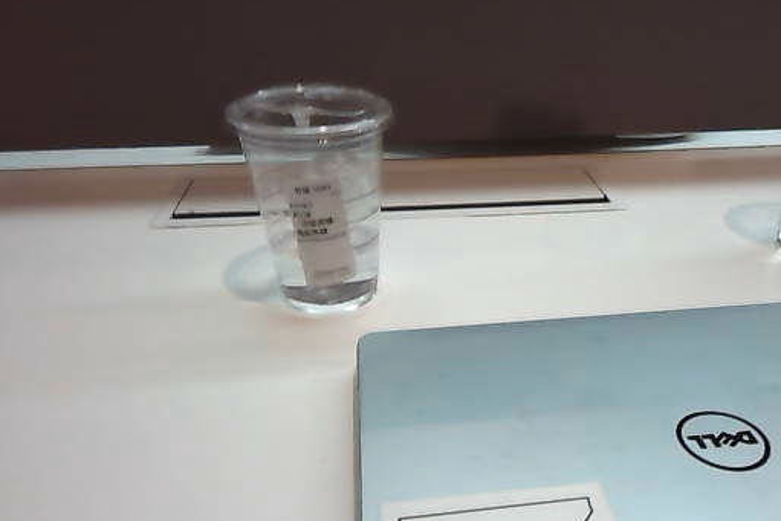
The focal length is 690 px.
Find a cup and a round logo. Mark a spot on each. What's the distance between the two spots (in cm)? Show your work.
Cup: at (307, 136), depth ≈ 37.9 cm
Round logo: at (726, 442), depth ≈ 31.5 cm
Difference in the image plane ≈ 25.7 cm
Depth difference = 37.9 − 31.5 = 6.4 cm
Distance = √(difference in the image plane² + depth difference²) = √(25.7² + 6.4²) = 26.5 cm
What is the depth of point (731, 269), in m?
0.51
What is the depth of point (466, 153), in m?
0.71
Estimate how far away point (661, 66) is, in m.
0.69
